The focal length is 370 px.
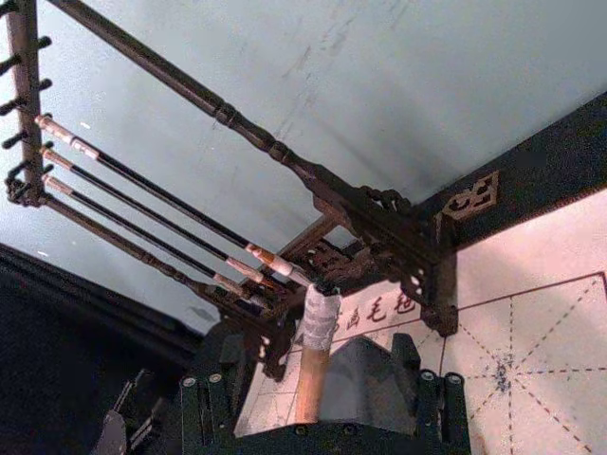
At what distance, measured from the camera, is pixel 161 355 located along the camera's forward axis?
991 mm

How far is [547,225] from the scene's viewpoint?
23.1 centimetres

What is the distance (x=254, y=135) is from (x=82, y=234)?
671 mm

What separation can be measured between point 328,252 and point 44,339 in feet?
2.978

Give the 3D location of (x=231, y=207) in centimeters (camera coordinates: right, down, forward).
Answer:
(-9.5, -2.8, 51.4)

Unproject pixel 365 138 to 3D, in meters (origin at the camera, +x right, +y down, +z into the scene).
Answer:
(0.061, -0.084, 0.354)

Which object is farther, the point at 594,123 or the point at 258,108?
the point at 258,108

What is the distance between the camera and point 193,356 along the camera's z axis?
1018 mm

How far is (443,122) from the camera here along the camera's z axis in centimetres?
31.7

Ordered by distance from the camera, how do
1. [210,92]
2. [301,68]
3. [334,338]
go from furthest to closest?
1. [334,338]
2. [301,68]
3. [210,92]

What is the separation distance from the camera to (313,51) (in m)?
0.301

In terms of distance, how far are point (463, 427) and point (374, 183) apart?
301 mm

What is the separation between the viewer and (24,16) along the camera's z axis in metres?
0.223

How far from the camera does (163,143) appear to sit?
0.451 metres

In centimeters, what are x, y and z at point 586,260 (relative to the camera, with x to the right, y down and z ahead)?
(15.3, 1.7, 19.8)

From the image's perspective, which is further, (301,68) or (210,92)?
(301,68)

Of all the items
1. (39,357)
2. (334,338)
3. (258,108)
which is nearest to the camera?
(258,108)

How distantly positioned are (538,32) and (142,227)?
58.5 cm

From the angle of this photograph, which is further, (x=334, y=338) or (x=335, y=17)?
(x=334, y=338)

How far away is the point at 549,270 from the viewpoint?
21.4 centimetres

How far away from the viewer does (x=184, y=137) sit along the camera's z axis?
431 mm

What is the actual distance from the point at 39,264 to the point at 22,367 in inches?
9.71

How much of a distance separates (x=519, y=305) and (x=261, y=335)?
12.04 inches
